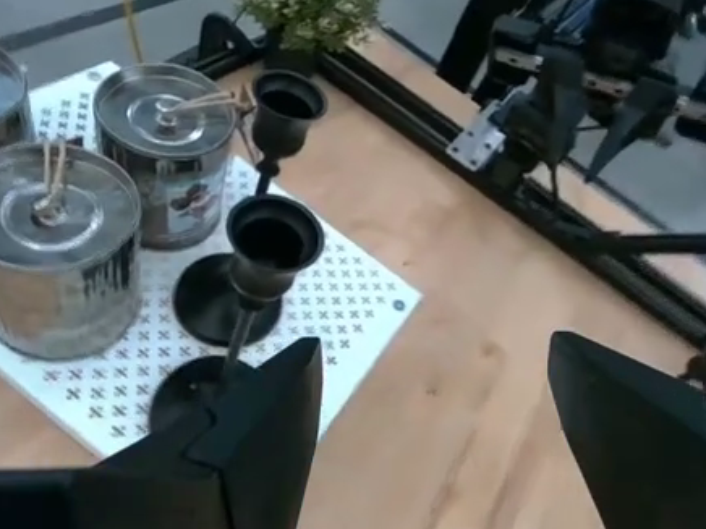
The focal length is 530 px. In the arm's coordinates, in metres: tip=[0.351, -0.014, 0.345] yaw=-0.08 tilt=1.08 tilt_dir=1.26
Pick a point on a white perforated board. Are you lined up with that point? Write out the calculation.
White perforated board: pixel (352, 303)
Going straight down, the gripper lands: below the image
Offset right in the image ≈ 0.051 m
Offset up in the image ≈ 0.158 m
Image right, in the arm's axes = (cos(yaw), sin(yaw)) = (cos(-0.08), sin(-0.08)) = (0.997, -0.080)
Image up, in the arm's axes = (-sin(yaw), cos(yaw)) = (0.080, 0.997)
Move = offset right × image right + offset up × image up = 0.051 × (0.997, -0.080) + 0.158 × (0.080, 0.997) = (0.063, 0.153) m
Goal = tip + move = (0.351, -0.014) + (0.063, 0.153) = (0.414, 0.139) m
Distance to move = √(0.063² + 0.153²) = 0.165 m
Lined up (within 0.02 m)? 0.165 ≥ 0.02, so no
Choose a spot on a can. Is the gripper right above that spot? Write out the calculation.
Can: pixel (169, 148)
Going straight down, the gripper lands: below the image
Offset right in the image ≈ -0.085 m
Offset up in the image ≈ 0.169 m
Image right, in the arm's axes = (cos(yaw), sin(yaw)) = (cos(-0.08), sin(-0.08)) = (0.997, -0.080)
Image up, in the arm's axes = (-sin(yaw), cos(yaw)) = (0.080, 0.997)
Move = offset right × image right + offset up × image up = -0.085 × (0.997, -0.080) + 0.169 × (0.080, 0.997) = (-0.071, 0.175) m
Goal = tip + move = (0.351, -0.014) + (-0.071, 0.175) = (0.280, 0.161) m
Distance to move = √((-0.071)² + 0.175²) = 0.189 m
Lined up (within 0.02 m)? 0.189 ≥ 0.02, so no
